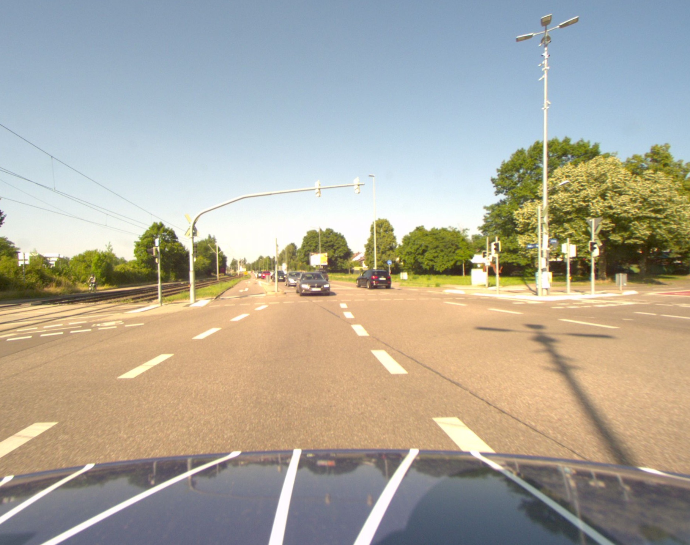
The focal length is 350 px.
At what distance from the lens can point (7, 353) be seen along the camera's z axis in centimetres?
691

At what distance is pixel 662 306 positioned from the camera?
16.2 m

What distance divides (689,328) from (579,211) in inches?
1128

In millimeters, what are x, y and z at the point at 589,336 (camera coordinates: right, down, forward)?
(5721, 1529, 9166)

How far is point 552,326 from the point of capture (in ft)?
34.9

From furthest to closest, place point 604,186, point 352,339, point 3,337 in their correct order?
point 604,186
point 3,337
point 352,339

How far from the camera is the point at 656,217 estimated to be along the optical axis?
3523cm

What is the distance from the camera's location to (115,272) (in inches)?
1662

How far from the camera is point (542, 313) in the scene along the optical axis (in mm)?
13668

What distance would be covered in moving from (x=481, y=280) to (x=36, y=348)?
1392 inches

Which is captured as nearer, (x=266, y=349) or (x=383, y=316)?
(x=266, y=349)

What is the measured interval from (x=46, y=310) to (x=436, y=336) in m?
18.9

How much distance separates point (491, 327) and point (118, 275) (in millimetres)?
48182

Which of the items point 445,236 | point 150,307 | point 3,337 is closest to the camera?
point 3,337

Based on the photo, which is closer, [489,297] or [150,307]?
[150,307]

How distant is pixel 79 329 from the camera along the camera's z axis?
32.8 feet

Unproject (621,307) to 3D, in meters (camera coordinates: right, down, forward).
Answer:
(10.94, 1.44, 15.74)

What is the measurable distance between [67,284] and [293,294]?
89.0 feet

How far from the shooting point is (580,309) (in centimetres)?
1483

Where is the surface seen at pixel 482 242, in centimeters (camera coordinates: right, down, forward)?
(2207, -498, 6134)

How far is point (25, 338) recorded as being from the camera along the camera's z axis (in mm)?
8697

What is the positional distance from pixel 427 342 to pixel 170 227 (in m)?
67.1

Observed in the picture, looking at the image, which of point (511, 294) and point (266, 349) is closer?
point (266, 349)
